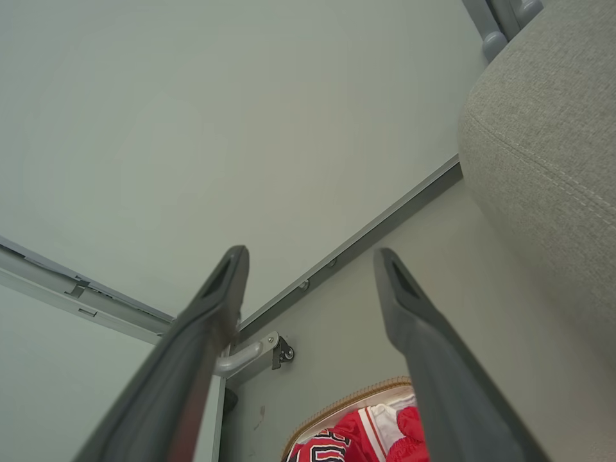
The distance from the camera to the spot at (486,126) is 297 mm.
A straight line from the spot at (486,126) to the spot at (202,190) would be 517 mm long.
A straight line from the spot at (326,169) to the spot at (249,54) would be 252 mm long.
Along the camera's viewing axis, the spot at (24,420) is 482 mm out.
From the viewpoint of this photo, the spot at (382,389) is 422 mm away.
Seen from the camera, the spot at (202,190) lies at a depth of 641 mm.
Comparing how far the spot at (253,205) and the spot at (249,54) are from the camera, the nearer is the spot at (249,54).
